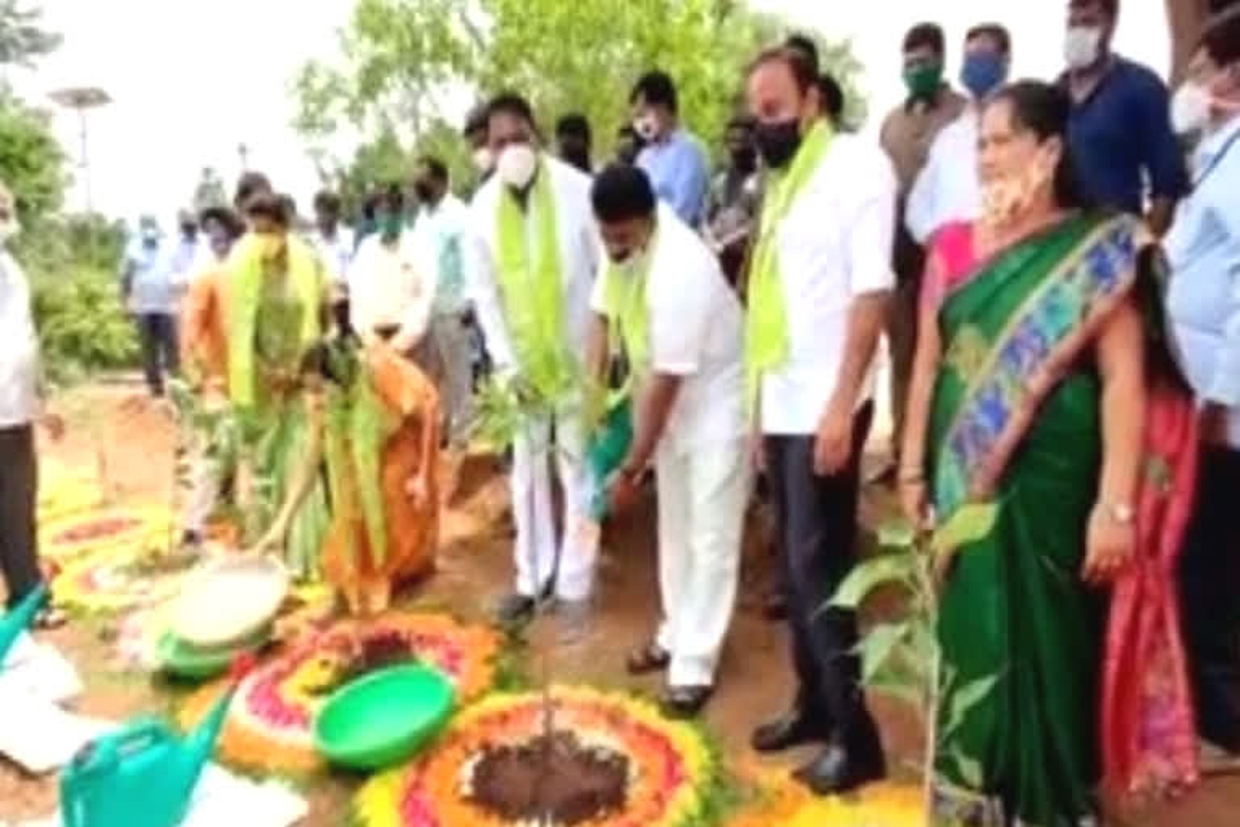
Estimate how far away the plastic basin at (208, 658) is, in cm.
509.8
